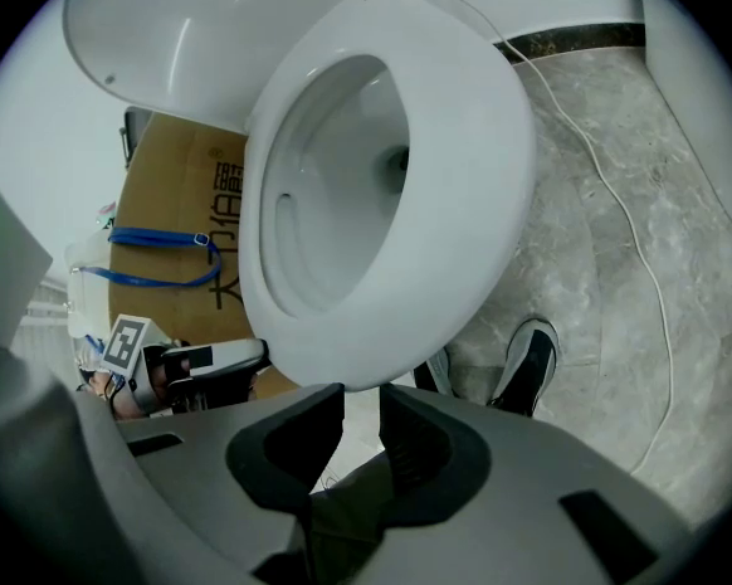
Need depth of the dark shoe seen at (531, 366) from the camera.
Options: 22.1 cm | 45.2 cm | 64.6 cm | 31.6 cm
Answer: 31.6 cm
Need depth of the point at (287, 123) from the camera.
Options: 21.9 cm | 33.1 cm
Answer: 21.9 cm
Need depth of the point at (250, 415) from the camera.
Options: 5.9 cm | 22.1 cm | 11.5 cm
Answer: 5.9 cm
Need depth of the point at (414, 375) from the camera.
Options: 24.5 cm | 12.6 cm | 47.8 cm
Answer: 47.8 cm
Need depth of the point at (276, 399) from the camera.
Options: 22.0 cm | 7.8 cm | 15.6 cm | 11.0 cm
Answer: 7.8 cm
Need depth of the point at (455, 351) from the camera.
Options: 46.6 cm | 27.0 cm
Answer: 46.6 cm
